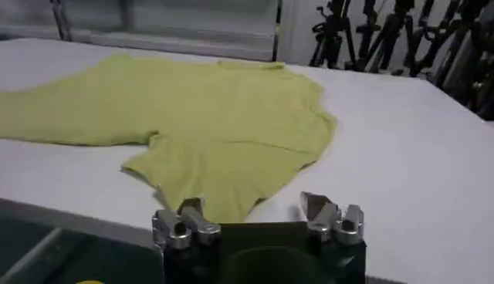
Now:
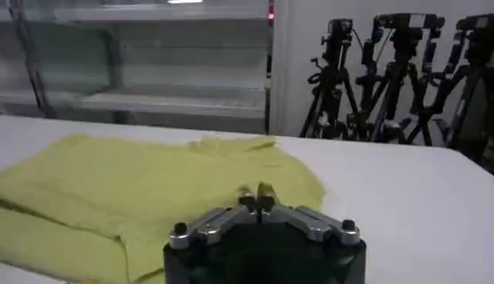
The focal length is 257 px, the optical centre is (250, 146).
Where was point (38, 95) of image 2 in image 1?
[62, 30]
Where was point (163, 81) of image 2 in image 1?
[174, 24]
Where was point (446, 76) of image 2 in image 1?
[440, 30]
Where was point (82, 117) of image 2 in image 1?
hidden
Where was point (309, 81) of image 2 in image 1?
[314, 30]
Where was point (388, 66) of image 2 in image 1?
[387, 17]
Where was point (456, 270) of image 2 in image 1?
[397, 127]
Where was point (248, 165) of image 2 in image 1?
[264, 78]
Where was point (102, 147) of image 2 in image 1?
[145, 63]
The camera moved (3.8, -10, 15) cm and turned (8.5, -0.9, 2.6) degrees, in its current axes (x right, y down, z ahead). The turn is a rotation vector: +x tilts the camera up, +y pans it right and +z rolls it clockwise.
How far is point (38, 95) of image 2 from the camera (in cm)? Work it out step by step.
In image 1: (62, 30)
Lens distortion: small
With the camera's turn undone = (62, 30) rotated by (-8.5, 0.9, -2.6) degrees = (73, 82)
Shift in x = 73 − 38 = 35 px
Pixels from centre = 73 − 250 = -177 px
Depth = (focal length × move right − pixels from centre × move ahead) / shift = (257 × 3.8 − (-177) × 15) / 35 = (976.6 − (-2655)) / 35 = 3631.6 / 35 = 103.8 cm
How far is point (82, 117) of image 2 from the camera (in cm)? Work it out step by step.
In image 1: hidden, so can't triangulate
Estimated depth ≈ 127.2 cm
